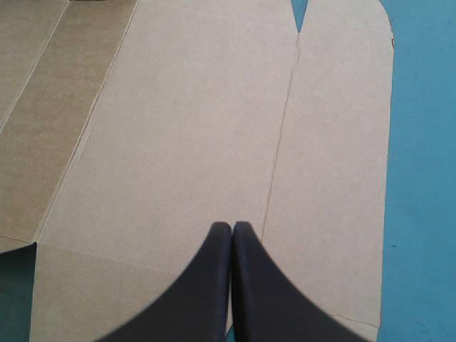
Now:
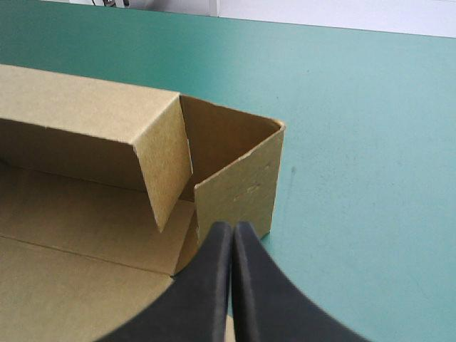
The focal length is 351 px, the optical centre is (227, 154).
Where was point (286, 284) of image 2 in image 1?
on the gripper
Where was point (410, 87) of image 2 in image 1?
out of view
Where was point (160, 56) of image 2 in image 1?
out of view
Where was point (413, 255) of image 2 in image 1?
out of view
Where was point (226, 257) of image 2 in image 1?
on the gripper
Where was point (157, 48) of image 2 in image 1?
out of view
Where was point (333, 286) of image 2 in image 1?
[361, 171]
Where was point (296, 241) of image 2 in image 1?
[316, 121]
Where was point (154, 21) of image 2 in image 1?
out of view
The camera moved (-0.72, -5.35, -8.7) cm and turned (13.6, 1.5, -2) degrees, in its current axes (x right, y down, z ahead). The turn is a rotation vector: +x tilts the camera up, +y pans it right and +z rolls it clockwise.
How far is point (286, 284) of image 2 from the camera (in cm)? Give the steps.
In image 1: it moves with the camera, so can't triangulate
Depth ≈ 8.2 cm
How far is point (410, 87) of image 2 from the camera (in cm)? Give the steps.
In image 1: out of view, so can't triangulate
Depth ≈ 59.1 cm
